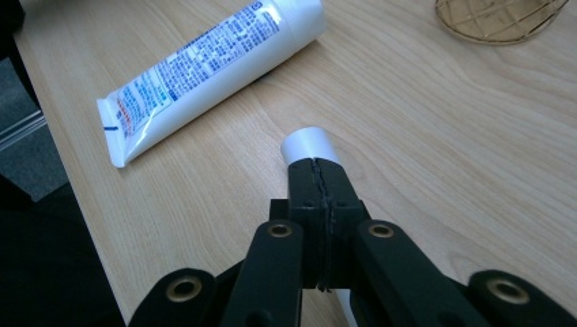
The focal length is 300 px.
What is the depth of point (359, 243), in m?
0.07
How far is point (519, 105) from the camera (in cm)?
16.3
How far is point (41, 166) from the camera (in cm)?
106.6
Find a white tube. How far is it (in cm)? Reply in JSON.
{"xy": [309, 145], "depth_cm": 13.4}
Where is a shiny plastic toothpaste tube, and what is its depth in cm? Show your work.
Pixel: (206, 70)
Edges: (191, 43), (227, 97)
Span in the image = √((227 − 191)² + (97 − 43)²) = 65 px
Actual span ≈ 3.9 cm
Depth = focal length × actual span ÷ span in the image = 300 × 3.9 ÷ 65 = 18.0 cm
